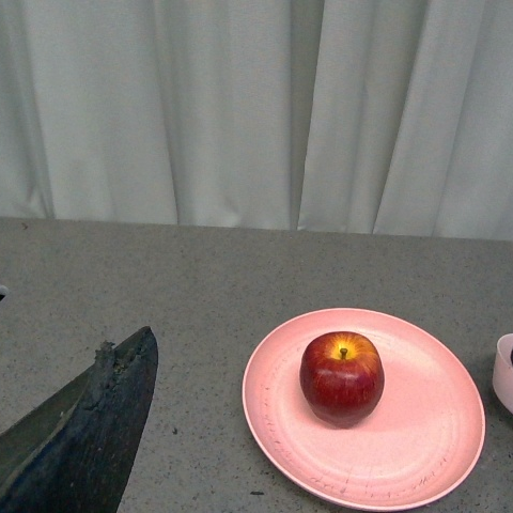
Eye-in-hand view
Prompt: Please report the distance between the lens and the plate at (414,449). Use a full sentence.
Response: The distance from the camera to the plate at (414,449) is 38.3 cm.

Prompt: In the eye-in-hand camera, how far vertically is the plate at (414,449) from the gripper's approach line? Use a full sentence.
Response: On the wrist cam picture, the plate at (414,449) is away from where the fingers aim, vertically, by 27.1 cm down.

Prompt: How much farther forward along the tool axis is the apple at (340,371) than the fingertips? Use a full sentence.
Response: The gripper's remaining advance to be level with the apple at (340,371) is 19.1 cm.

Prompt: Give the vertical distance between the gripper's pointing direction and the apple at (340,371) in the hand-mounted camera view. Use a full sentence.
Response: From the hand camera's perspective, the apple at (340,371) is offset from the gripper centerline by 19.7 cm down.

